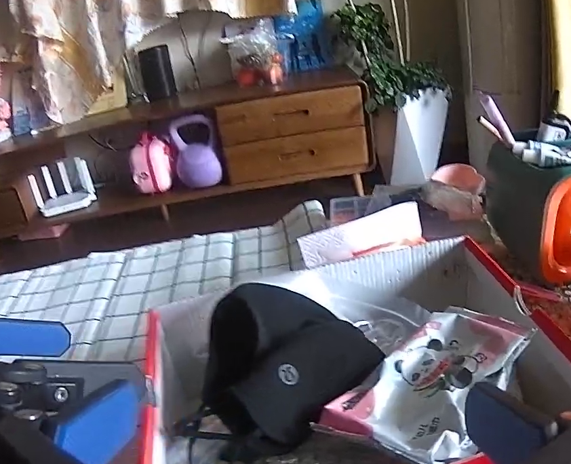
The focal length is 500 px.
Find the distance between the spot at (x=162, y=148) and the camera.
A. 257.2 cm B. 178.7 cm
B.
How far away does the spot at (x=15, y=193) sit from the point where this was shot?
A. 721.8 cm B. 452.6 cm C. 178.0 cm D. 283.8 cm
C.
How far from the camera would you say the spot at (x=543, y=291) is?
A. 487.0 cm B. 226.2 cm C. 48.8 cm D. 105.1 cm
C.
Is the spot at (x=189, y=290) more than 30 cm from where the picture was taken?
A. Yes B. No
A.
